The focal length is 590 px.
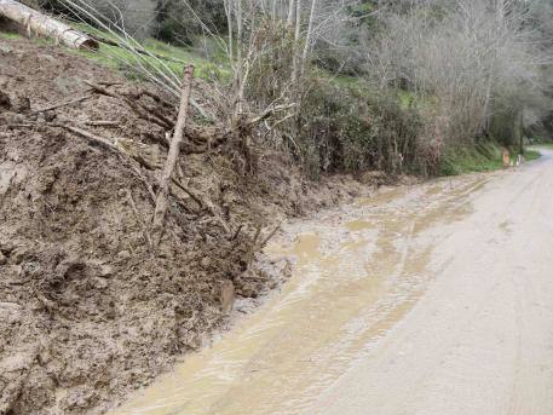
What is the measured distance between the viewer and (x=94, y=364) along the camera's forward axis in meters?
3.97

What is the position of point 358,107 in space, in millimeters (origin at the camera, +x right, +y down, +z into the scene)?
(1870, -2335, 13917)

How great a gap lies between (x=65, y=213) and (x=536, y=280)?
5117 millimetres

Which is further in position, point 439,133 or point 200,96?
point 439,133

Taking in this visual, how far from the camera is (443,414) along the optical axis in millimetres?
4006

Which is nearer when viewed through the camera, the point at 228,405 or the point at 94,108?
the point at 228,405

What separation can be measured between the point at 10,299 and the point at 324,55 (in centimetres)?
1517

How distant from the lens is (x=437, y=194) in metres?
14.1

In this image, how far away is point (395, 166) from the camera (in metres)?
15.3

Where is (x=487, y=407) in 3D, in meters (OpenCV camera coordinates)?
(1.34, 1.28, 4.13)

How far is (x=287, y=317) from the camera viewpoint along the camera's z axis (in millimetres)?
5511

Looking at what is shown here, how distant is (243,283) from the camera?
5983 mm

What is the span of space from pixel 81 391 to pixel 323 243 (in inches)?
192

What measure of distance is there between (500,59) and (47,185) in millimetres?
24800

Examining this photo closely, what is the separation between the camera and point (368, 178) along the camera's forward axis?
13872 millimetres

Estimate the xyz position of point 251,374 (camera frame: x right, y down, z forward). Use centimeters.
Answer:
(-20, 120, 439)

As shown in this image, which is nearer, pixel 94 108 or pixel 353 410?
pixel 353 410

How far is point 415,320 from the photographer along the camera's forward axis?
219 inches

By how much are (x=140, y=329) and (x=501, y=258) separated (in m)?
5.10

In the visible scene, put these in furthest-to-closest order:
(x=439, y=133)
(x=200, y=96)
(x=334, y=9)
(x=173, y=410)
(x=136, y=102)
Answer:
(x=439, y=133), (x=334, y=9), (x=200, y=96), (x=136, y=102), (x=173, y=410)

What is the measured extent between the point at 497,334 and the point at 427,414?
1.62 m

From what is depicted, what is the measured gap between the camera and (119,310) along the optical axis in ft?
15.1

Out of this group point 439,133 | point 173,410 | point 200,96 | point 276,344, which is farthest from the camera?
point 439,133
